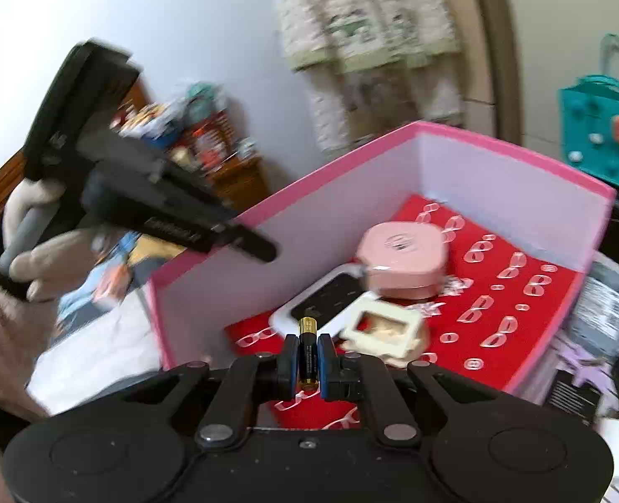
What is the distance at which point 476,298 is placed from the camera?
223 mm

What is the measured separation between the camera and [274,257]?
248 millimetres

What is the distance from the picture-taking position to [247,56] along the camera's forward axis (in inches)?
46.78

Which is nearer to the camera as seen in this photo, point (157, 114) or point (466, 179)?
point (466, 179)

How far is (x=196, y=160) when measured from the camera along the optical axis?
45.59 inches

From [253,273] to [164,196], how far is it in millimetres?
110

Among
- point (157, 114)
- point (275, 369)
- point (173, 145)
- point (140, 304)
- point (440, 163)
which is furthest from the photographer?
point (173, 145)

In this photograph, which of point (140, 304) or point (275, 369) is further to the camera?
point (140, 304)

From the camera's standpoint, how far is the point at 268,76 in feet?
4.209

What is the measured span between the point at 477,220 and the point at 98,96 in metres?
0.327

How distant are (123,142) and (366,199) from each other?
0.219 metres

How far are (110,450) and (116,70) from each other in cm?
17.9

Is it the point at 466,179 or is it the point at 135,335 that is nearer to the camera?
the point at 466,179

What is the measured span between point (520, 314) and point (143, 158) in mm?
299

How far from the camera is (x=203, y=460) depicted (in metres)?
0.045

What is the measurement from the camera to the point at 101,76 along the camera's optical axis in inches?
4.79

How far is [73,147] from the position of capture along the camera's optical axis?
13.0 centimetres

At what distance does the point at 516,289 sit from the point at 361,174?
0.169 meters

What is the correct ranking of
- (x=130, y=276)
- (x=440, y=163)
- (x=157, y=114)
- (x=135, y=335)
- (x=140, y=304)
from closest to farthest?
1. (x=440, y=163)
2. (x=135, y=335)
3. (x=140, y=304)
4. (x=130, y=276)
5. (x=157, y=114)

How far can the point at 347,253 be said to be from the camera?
1.006ft

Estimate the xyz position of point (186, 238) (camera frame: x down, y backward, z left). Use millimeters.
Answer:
(-8, -173, 72)

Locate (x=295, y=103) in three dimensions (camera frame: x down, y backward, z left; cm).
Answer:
(-72.9, -140.8, 6.6)

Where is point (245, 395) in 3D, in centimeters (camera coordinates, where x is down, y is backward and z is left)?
(3.4, -6.8, 1.5)
